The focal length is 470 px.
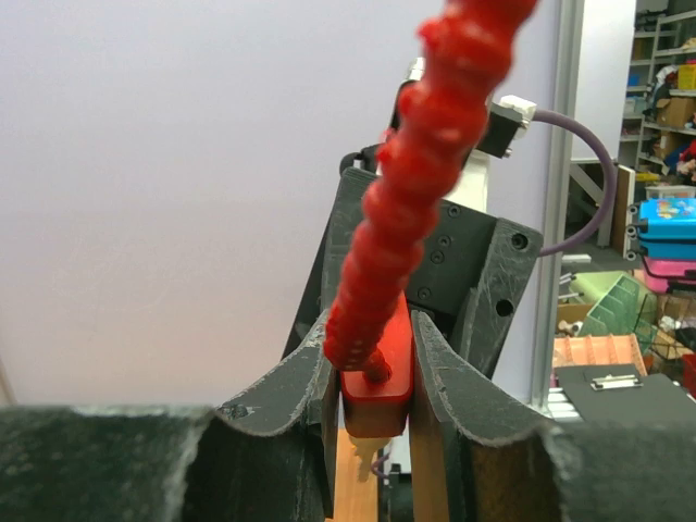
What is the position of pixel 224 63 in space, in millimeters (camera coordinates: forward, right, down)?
(713, -181, -293)

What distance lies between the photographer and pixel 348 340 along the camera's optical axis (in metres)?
0.086

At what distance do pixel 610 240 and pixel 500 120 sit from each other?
423.0cm

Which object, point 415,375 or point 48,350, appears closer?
point 415,375

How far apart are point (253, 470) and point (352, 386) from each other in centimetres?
6.2

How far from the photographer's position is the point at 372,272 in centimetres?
6.9

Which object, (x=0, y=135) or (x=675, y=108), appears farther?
(x=675, y=108)

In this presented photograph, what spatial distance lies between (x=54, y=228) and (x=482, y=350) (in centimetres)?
84.4

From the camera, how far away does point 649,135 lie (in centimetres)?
517.3

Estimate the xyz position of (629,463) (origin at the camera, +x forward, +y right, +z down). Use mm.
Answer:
(31, 20, 14)

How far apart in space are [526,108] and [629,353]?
5.979 ft

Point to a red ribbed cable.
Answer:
(413,185)

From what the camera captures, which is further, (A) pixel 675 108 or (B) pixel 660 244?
(A) pixel 675 108

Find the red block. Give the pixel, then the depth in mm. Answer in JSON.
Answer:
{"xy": [378, 381], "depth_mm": 110}

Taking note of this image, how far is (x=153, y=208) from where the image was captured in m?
0.798

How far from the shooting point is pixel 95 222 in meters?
0.813

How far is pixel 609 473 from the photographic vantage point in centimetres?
3.1

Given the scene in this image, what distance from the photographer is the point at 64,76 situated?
0.734 metres

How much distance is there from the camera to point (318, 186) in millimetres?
768
